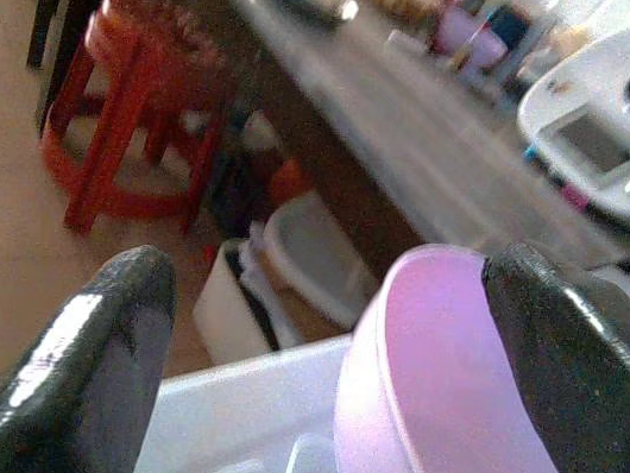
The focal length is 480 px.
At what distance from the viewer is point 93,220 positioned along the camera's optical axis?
41.23 inches

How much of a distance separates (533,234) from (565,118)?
12.31 inches

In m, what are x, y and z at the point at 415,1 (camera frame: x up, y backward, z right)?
(0.426, -0.871, 0.181)

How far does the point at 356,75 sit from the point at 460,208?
0.193 m

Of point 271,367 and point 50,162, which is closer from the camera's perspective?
point 271,367

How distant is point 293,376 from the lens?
0.600 feet

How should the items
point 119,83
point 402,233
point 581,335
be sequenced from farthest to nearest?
point 119,83, point 402,233, point 581,335

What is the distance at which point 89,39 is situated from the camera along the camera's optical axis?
91.3 centimetres

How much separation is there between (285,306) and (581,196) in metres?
0.494

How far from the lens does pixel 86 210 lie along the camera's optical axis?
3.354 feet

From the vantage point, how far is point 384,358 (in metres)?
0.123

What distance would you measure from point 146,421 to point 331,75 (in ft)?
1.390

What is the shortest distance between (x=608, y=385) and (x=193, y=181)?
3.699 feet

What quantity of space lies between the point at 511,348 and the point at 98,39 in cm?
100.6

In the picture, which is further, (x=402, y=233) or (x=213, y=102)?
(x=213, y=102)

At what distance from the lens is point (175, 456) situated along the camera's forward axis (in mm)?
137

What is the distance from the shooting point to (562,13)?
0.933 meters

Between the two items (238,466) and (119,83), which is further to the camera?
(119,83)

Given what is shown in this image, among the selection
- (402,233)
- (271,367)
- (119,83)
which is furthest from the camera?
(119,83)

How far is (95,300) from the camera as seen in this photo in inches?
2.79

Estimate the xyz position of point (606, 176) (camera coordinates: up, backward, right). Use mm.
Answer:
(77, -621, 373)

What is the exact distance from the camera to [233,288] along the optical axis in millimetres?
905

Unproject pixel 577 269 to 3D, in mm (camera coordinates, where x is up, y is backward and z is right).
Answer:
(-6, -83, 45)
